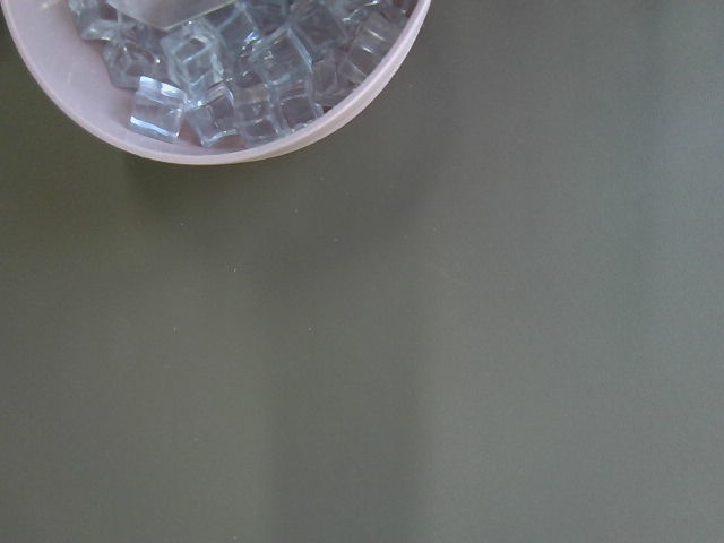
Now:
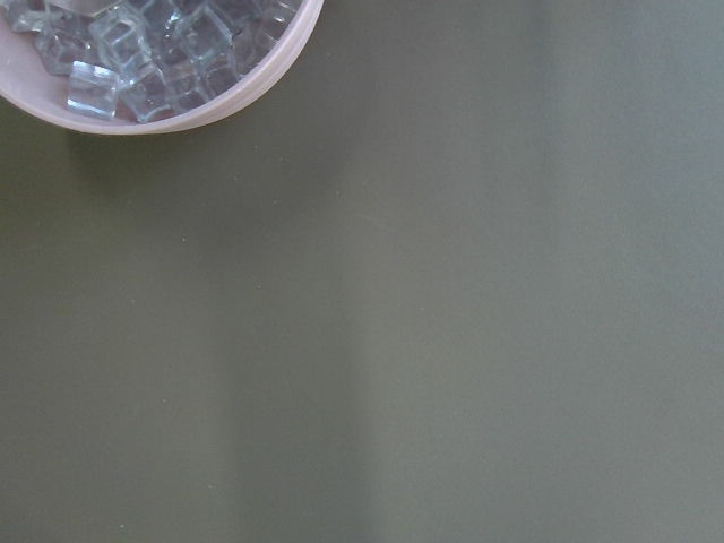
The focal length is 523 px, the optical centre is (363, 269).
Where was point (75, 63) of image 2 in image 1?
[141, 79]
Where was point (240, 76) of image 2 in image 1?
[316, 107]
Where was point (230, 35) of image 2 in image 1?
[310, 60]
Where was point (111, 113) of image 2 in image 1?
[174, 134]
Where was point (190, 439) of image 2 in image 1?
[218, 485]
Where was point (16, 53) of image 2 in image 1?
[82, 62]
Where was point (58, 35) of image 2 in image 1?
[127, 46]
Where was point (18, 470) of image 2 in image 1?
[37, 491]
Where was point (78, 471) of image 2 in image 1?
[98, 501]
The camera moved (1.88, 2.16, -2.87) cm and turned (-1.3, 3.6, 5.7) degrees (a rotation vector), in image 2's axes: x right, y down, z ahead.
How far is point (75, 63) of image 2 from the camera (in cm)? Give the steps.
Same point in image 1: (141, 79)
Lens distortion: small
With the camera's turn undone = (141, 79) rotated by (1.3, -3.6, -5.7) degrees = (80, 85)
Disparity in y = 85 - 63 = 22 px
Pixels from centre = 85 - 269 = -184 px
Depth = (focal length * move down - pixels from centre * move ahead) / disparity = (523 * 2.16 - (-184) * (-2.87)) / 22 = (1129.68 - 528.08) / 22 = 601.6 / 22 = 27.3 cm
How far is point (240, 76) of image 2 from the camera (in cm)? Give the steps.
Same point in image 1: (316, 107)
Lens distortion: small
With the camera's turn undone = (316, 107) rotated by (1.3, -3.6, -5.7) degrees = (265, 100)
Disparity in x = 265 - 240 = 25 px
Pixels from centre = 265 - 363 = -98 px
Depth = (focal length * move right - pixels from centre * move ahead) / disparity = (523 * 1.88 - (-98) * (-2.87)) / 25 = (983.24 - 281.26) / 25 = 701.98 / 25 = 28.1 cm
